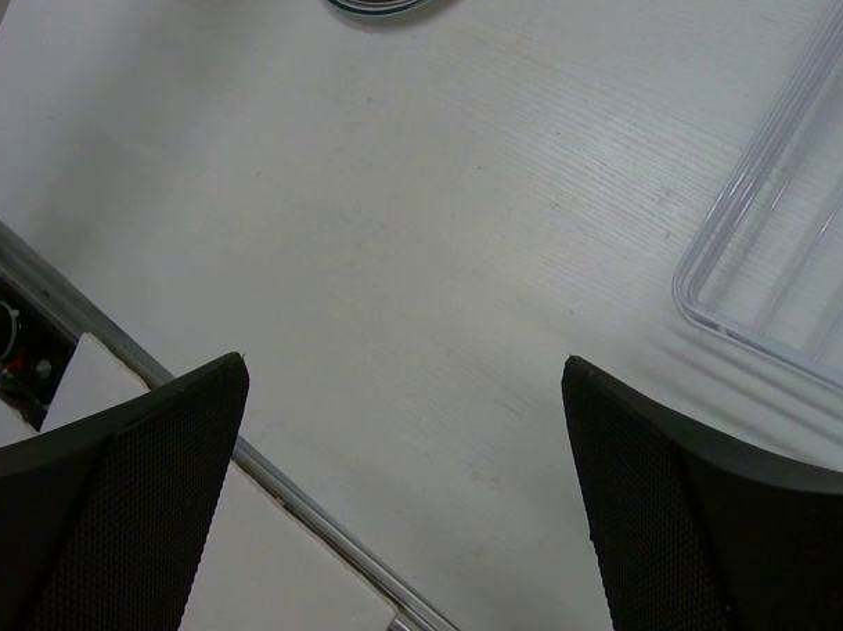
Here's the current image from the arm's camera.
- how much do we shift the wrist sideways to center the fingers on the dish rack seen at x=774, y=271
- 22.2 cm to the right
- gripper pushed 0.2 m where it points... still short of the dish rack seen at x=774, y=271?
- nope
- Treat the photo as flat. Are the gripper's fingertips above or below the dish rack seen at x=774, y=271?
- below
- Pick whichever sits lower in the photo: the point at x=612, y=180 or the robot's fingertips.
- the robot's fingertips
